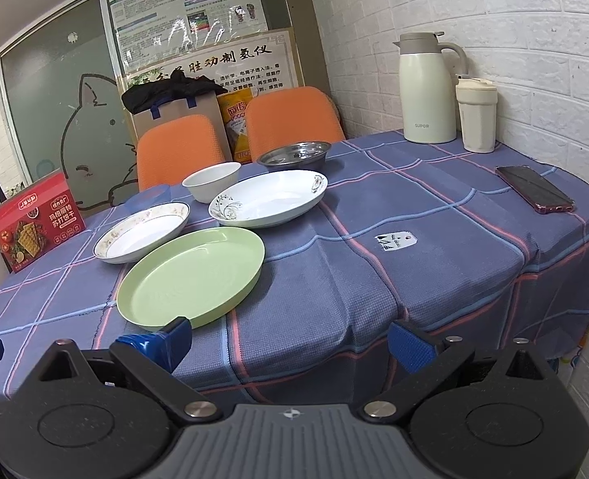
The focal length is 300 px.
Quick check: how far is the surface at 378,382 from the surface at 206,71? Use inches. Tell me briefly.
Around 62 in.
Quick check: how far is the surface at 362,55 from the surface at 190,273? Use inches. Tell me briefly.
Around 42 in.
Quick check: how far is the surface at 210,378 from the surface at 307,106? Use inches. Tell me briefly.
Around 44 in.
Which is closer to where the photo was taken from, the surface at 206,71 or the surface at 223,389? Tell me briefly.
The surface at 223,389 is nearer.
So how far away from us is the surface at 362,55 in this picture? Use inches. Tell me briefly.
It's 40 in away.
I'd like the distance from the camera to the surface at 307,106. Use inches. Tell me briefly.
45 in, roughly.
